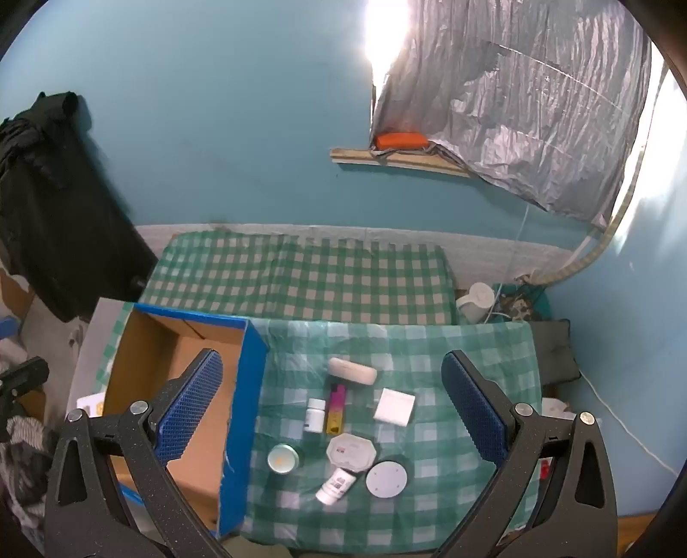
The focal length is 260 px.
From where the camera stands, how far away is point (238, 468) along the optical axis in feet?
0.88

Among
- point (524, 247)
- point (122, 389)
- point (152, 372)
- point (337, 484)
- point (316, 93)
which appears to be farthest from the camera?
point (524, 247)

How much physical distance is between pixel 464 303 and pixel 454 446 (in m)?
0.74

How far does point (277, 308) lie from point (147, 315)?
0.47 metres

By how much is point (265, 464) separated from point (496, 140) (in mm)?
918

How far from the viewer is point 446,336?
42.0 centimetres

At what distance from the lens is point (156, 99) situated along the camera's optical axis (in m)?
0.53

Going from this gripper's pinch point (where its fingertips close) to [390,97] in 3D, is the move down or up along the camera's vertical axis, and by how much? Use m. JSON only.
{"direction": "up", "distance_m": 0.510}

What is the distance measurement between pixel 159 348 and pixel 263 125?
61.4cm

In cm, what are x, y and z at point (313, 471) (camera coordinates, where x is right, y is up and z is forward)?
(-2.8, -28.2, 31.1)

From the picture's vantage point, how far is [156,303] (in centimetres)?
86.1

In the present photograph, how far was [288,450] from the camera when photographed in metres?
0.28

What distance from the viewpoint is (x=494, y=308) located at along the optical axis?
1038 mm

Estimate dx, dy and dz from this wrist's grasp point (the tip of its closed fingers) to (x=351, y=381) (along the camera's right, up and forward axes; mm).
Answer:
(27, -124, 261)

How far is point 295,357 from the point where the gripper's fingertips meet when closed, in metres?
0.30

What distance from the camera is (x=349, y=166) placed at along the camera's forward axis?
72.9 centimetres

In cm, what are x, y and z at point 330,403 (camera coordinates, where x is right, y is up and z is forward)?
(-0.3, -18.6, 36.1)

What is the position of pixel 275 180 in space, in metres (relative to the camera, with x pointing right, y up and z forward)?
(-0.184, 0.311, 0.800)

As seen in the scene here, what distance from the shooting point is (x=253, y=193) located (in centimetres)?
84.9

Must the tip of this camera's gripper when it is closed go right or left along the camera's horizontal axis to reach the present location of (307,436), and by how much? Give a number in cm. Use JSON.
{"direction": "left", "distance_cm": 3.8}

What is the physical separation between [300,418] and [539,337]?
0.96m

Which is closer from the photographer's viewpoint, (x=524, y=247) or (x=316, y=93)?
(x=316, y=93)

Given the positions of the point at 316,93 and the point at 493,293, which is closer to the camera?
the point at 316,93

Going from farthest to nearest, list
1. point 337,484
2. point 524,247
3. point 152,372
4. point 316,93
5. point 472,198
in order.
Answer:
point 524,247 > point 472,198 > point 316,93 > point 152,372 > point 337,484

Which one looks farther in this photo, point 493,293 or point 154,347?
point 493,293

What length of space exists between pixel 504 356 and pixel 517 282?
922mm

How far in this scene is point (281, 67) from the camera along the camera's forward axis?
19.14 inches
